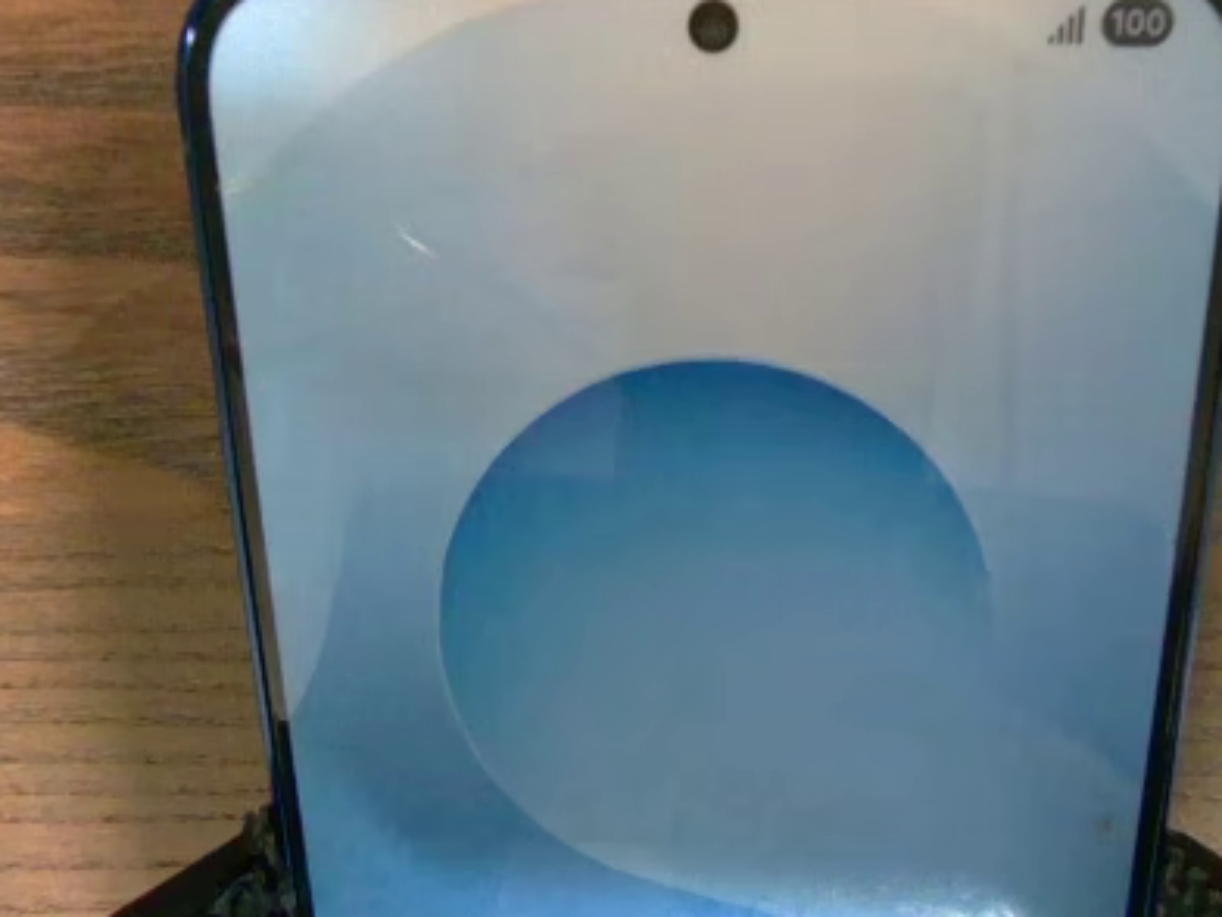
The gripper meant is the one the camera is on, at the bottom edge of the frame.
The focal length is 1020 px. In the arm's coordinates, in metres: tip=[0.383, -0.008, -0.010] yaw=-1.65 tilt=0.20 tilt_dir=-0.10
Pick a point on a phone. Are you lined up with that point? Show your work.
Phone: pixel (724, 266)
Spot straight below the gripper: (711, 892)
Error right in the picture: about 0.001 m
Error up in the picture: about 0.057 m
Picture right, in the arm's axes = (cos(yaw), sin(yaw)) = (cos(-1.65), sin(-1.65)) = (-0.079, -0.997)
Picture up, in the arm's axes = (-sin(yaw), cos(yaw)) = (0.997, -0.079)
Move = error right * picture right + error up * picture up = 0.001 * (-0.079, -0.997) + 0.057 * (0.997, -0.079) = (0.057, -0.005) m
Goal = tip + move = (0.383, -0.008) + (0.057, -0.005) = (0.440, -0.013) m
Length of the move = sqrt(0.057^2 + (-0.005)^2) = 0.057 m
Lined up (within 0.02 m)? 0.057 >= 0.02, so no
